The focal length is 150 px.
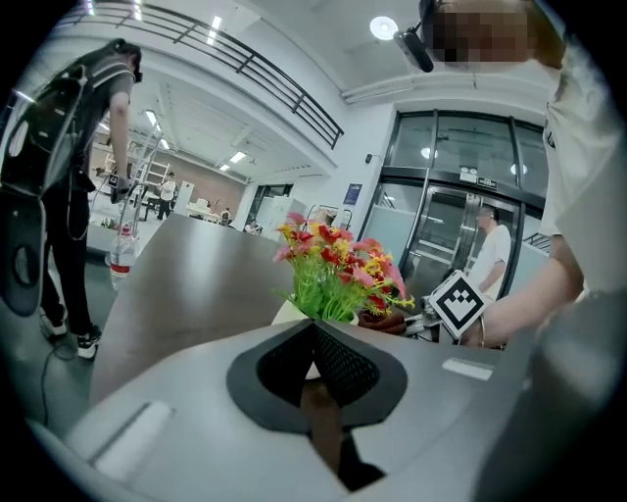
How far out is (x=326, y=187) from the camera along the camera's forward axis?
131.48 inches

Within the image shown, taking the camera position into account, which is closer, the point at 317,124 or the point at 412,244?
the point at 412,244

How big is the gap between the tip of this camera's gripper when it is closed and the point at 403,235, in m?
2.819

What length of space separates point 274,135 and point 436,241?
3358 millimetres

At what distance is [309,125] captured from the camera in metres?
2.647

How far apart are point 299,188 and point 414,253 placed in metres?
3.342

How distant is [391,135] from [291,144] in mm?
2302

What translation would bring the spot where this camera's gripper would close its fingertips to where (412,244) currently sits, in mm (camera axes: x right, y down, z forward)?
(1701, -121, 2147)

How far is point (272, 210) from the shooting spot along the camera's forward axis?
383.2 centimetres

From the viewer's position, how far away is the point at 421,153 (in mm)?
2345

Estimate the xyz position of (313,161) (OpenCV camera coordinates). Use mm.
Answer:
(17, -1845, 2857)

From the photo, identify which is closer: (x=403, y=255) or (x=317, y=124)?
(x=403, y=255)

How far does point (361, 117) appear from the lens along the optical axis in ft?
9.781

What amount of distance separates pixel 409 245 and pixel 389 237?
0.445 m

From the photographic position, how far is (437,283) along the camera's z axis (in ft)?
6.250

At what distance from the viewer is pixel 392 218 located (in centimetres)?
260.0

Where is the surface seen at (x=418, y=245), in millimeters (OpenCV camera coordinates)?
(1784, -50, 2191)

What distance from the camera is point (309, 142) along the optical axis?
259.6cm

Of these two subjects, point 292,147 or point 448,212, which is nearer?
point 448,212

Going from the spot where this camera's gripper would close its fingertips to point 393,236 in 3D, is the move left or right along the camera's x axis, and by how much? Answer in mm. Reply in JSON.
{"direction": "right", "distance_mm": 1470}

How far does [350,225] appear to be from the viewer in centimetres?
273.2

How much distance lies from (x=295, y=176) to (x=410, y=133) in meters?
3.348

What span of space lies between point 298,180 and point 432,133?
3605 mm

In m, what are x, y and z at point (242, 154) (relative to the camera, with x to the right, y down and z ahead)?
(-1.842, -2.459, 3.262)
